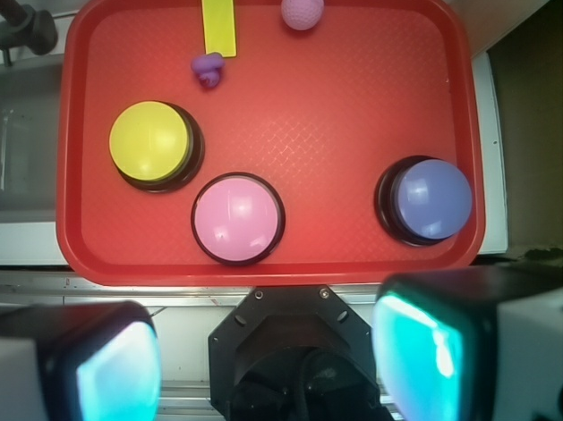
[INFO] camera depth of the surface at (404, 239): 28 cm
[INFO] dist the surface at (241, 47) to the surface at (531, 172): 31 cm
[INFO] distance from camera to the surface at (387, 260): 29 cm
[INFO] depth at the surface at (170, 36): 29 cm
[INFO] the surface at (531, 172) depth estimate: 28 cm
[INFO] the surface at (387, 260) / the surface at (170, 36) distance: 32 cm
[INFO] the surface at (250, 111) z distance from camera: 29 cm
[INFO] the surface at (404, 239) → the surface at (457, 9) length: 25 cm
